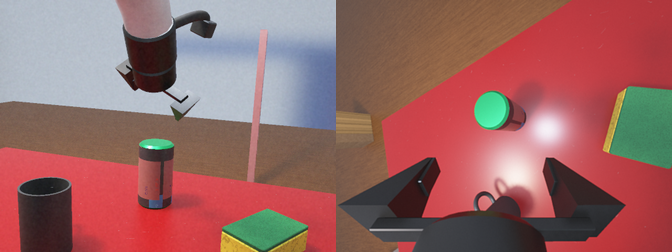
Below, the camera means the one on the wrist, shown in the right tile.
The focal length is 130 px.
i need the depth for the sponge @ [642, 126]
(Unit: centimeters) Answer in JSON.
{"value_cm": 20.4}
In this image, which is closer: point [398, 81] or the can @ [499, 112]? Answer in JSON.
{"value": "can @ [499, 112]"}
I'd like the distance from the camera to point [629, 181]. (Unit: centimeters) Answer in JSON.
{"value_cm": 23.7}
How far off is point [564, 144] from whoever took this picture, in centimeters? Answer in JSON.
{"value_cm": 28.2}
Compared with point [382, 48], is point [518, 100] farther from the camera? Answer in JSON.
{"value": false}
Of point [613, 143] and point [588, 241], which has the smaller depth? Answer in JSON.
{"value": "point [613, 143]"}
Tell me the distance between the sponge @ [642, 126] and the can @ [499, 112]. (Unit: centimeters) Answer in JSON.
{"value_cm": 22.1}
